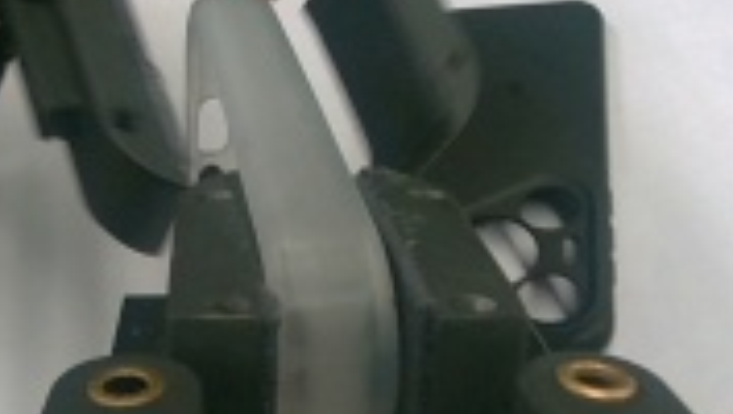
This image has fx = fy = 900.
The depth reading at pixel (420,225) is 3.9 in.
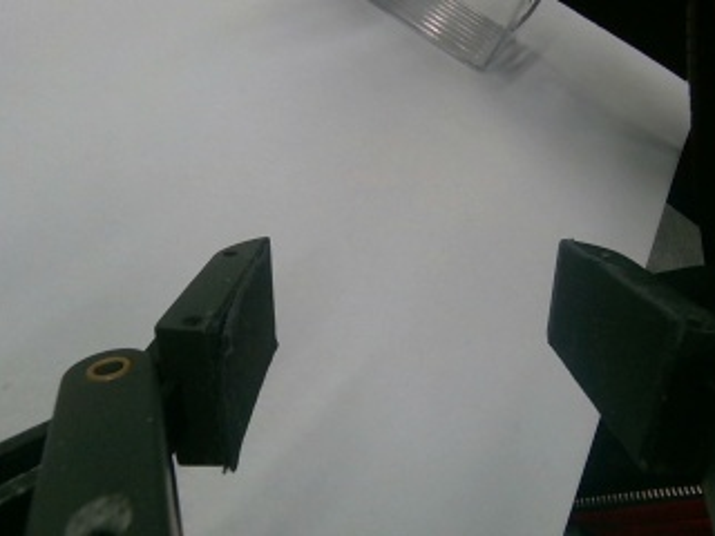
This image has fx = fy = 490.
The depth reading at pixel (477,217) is 10.8 in.
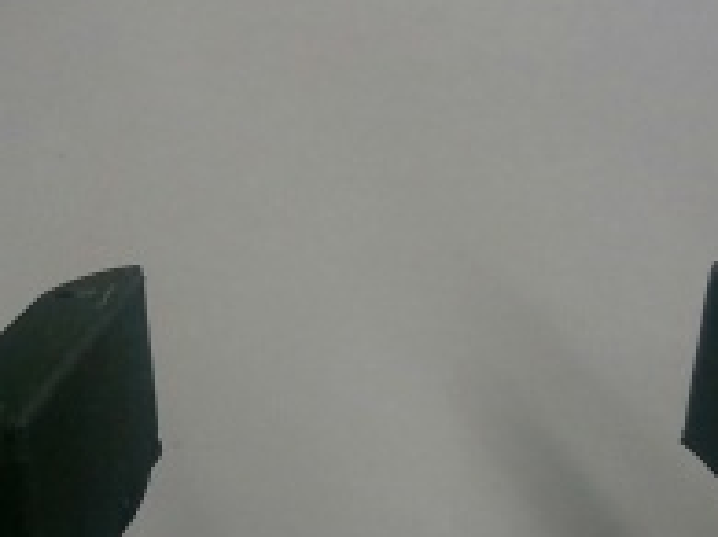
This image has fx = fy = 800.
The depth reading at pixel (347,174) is 8.3 in.
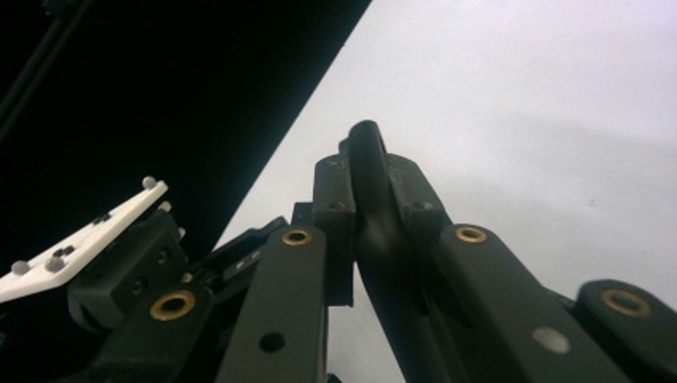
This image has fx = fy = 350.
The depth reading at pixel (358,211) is 3.6 in.
